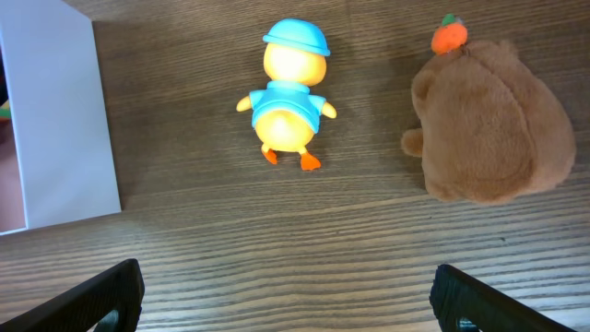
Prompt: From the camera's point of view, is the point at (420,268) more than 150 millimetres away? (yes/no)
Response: Yes.

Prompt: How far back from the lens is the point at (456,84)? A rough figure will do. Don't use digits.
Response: One hundred eighty-eight millimetres.

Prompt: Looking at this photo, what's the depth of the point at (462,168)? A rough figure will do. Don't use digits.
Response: One hundred eighty-eight millimetres.

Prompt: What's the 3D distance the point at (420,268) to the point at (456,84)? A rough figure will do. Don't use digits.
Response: One hundred fifty-two millimetres.

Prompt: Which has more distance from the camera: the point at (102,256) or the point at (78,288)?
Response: The point at (102,256).

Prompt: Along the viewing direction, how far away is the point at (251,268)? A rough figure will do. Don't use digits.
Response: Two hundred sixty-seven millimetres.

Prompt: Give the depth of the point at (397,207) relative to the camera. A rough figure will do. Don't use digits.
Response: Two hundred fifty-five millimetres.

